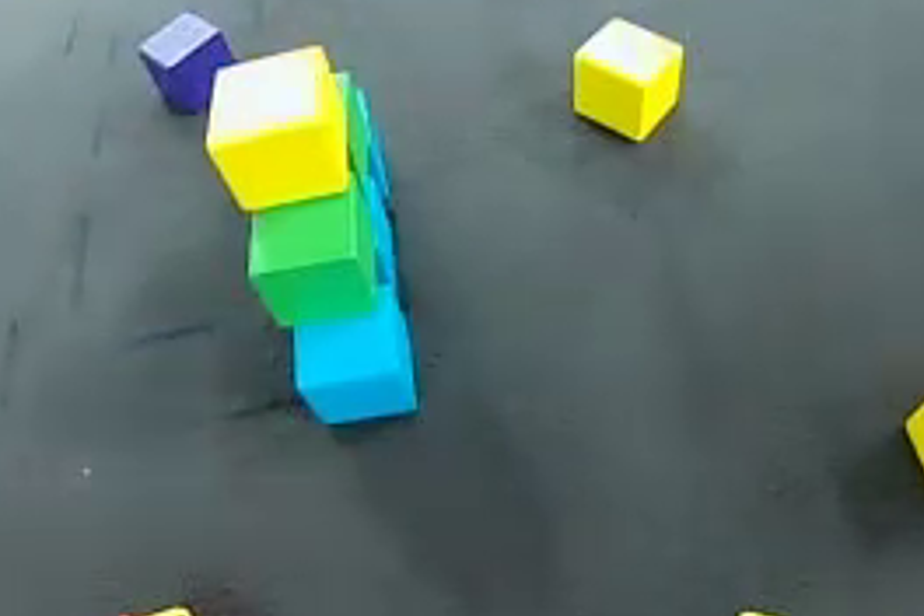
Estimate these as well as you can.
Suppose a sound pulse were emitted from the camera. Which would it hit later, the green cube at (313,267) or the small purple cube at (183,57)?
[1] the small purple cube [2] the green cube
[1]
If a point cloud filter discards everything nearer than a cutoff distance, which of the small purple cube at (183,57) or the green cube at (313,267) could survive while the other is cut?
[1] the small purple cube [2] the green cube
[1]
